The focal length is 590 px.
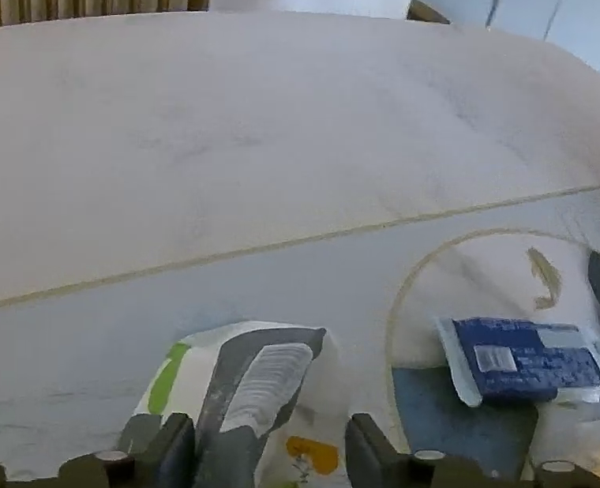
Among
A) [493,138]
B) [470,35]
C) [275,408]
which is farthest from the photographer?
[470,35]

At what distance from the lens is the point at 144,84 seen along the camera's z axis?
39.3 cm

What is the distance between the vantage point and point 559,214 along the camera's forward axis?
0.382m

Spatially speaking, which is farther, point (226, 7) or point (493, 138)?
point (226, 7)

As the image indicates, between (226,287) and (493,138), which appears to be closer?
(226,287)

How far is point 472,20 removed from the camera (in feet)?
8.988

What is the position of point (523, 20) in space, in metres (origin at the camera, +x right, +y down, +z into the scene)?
(1.028, -1.039, 2.457)

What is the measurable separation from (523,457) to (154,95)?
0.313 meters

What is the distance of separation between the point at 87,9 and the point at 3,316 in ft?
3.204

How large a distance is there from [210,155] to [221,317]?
12.3 cm

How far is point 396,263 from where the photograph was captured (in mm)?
306

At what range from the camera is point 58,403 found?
206mm

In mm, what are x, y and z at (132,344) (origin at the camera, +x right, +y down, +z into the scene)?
(-69, 41, 234)

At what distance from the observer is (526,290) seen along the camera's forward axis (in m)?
0.313

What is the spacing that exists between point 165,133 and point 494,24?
2.679m

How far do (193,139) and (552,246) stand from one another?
23.2 cm

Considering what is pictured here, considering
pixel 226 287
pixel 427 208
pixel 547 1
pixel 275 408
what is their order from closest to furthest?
pixel 275 408
pixel 226 287
pixel 427 208
pixel 547 1

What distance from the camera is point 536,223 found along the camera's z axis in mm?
367

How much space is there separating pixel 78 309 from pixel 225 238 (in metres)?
0.083

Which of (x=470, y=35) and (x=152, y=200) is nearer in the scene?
(x=152, y=200)

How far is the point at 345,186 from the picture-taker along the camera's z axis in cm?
34.7

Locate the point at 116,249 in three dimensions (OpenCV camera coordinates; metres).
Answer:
(-0.087, 0.002, 0.272)

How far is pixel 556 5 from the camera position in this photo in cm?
227.7
